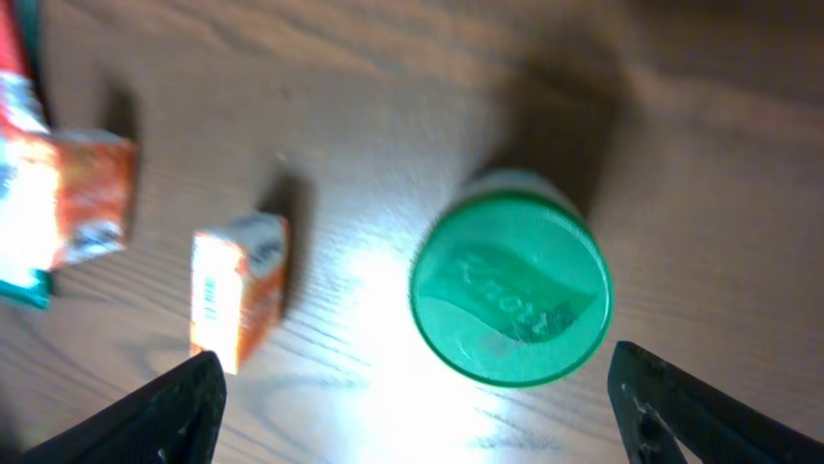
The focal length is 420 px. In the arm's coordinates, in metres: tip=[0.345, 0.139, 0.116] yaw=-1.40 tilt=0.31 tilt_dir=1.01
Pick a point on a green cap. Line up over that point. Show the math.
Green cap: at (510, 291)
Going straight down, the gripper lands at: (441, 302)
Offset right in the image ≈ 0.022 m
Offset up in the image ≈ 0.006 m
Image right, in the arm's axes = (cos(yaw), sin(yaw)) = (cos(-1.40), sin(-1.40)) = (0.170, -0.985)
Image up, in the arm's axes = (-sin(yaw), cos(yaw)) = (0.985, 0.170)
Move = offset right * image right + offset up * image up = 0.022 * (0.170, -0.985) + 0.006 * (0.985, 0.170) = (0.010, -0.021) m
Target = tip + move = (0.345, 0.139) + (0.010, -0.021) = (0.355, 0.118) m
Length of the move = sqrt(0.010^2 + (-0.021)^2) = 0.023 m
Already lined up (within 0.02 m)? 0.023 >= 0.02, so no
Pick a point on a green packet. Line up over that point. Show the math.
Green packet: at (27, 294)
Going straight down, the gripper lands at: (441, 302)
Offset right in the image ≈ -0.315 m
Offset up in the image ≈ -0.059 m
Image right, in the arm's axes = (cos(yaw), sin(yaw)) = (cos(-1.40), sin(-1.40)) = (0.170, -0.985)
Image up, in the arm's axes = (-sin(yaw), cos(yaw)) = (0.985, 0.170)
Move = offset right * image right + offset up * image up = -0.315 * (0.170, -0.985) + (-0.059) * (0.985, 0.170) = (-0.112, 0.300) m
Target = tip + move = (0.345, 0.139) + (-0.112, 0.300) = (0.233, 0.439) m
Length of the move = sqrt((-0.112)^2 + 0.300^2) = 0.320 m
Already lined up (within 0.02 m)? 0.320 >= 0.02, so no
